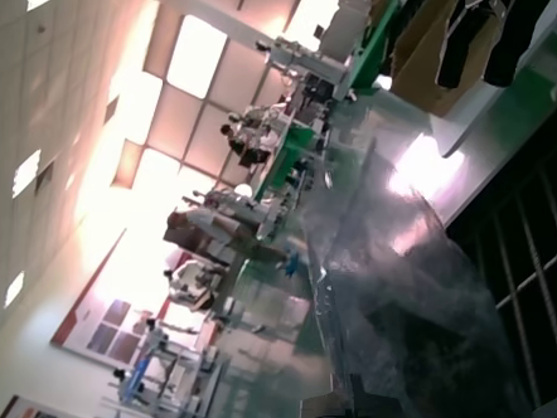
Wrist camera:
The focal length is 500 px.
So how far away from us is point (169, 192) in this picture? roughly 8.37 m
How far into the scene is point (185, 61), counting from the camera? roughly 7.84 m
Which sits closer to the camera, point (129, 390) or point (413, 62), in this frame? point (413, 62)
Give me the direct distance from point (242, 56) to point (413, 62). roughly 6.90 m
